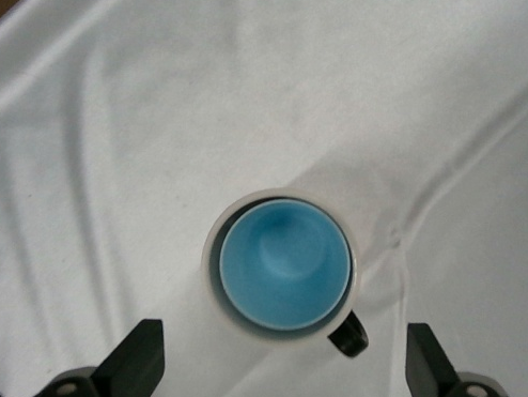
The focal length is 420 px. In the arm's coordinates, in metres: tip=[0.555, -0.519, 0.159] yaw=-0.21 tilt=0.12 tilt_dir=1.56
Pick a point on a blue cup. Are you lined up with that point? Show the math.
Blue cup: at (284, 264)
Spot straight below the gripper: (298, 294)
Error right in the picture ≈ -0.009 m
Error up in the picture ≈ 0.017 m
Picture right, in the arm's axes = (cos(yaw), sin(yaw)) = (cos(-0.21), sin(-0.21)) = (0.978, -0.208)
Picture up, in the arm's axes = (-sin(yaw), cos(yaw)) = (0.208, 0.978)
Move = error right * picture right + error up * picture up = -0.009 * (0.978, -0.208) + 0.017 * (0.208, 0.978) = (-0.005, 0.018) m
Goal = tip + move = (0.555, -0.519) + (-0.005, 0.018) = (0.550, -0.501) m
Distance to move = sqrt((-0.005)^2 + 0.018^2) = 0.019 m
Lined up (within 0.02 m)? 0.019 < 0.02, so yes
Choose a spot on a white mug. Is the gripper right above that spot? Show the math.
White mug: at (213, 258)
Spot straight below the gripper: (298, 294)
Error right in the picture ≈ -0.050 m
Error up in the picture ≈ 0.023 m
Picture right, in the arm's axes = (cos(yaw), sin(yaw)) = (cos(-0.21), sin(-0.21)) = (0.978, -0.208)
Picture up, in the arm's axes = (-sin(yaw), cos(yaw)) = (0.208, 0.978)
Move = error right * picture right + error up * picture up = -0.050 * (0.978, -0.208) + 0.023 * (0.208, 0.978) = (-0.044, 0.033) m
Goal = tip + move = (0.555, -0.519) + (-0.044, 0.033) = (0.511, -0.486) m
Distance to move = sqrt((-0.044)^2 + 0.033^2) = 0.055 m
Lined up (within 0.02 m)? 0.055 >= 0.02, so no
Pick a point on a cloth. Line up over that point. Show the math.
Cloth: at (448, 52)
Spot straight below the gripper: (298, 294)
Error right in the picture ≈ 0.117 m
Error up in the picture ≈ 0.169 m
Picture right, in the arm's axes = (cos(yaw), sin(yaw)) = (cos(-0.21), sin(-0.21)) = (0.978, -0.208)
Picture up, in the arm's axes = (-sin(yaw), cos(yaw)) = (0.208, 0.978)
Move = error right * picture right + error up * picture up = 0.117 * (0.978, -0.208) + 0.169 * (0.208, 0.978) = (0.150, 0.141) m
Goal = tip + move = (0.555, -0.519) + (0.150, 0.141) = (0.705, -0.378) m
Distance to move = sqrt(0.150^2 + 0.141^2) = 0.206 m
Already lined up (within 0.02 m)? 0.206 >= 0.02, so no
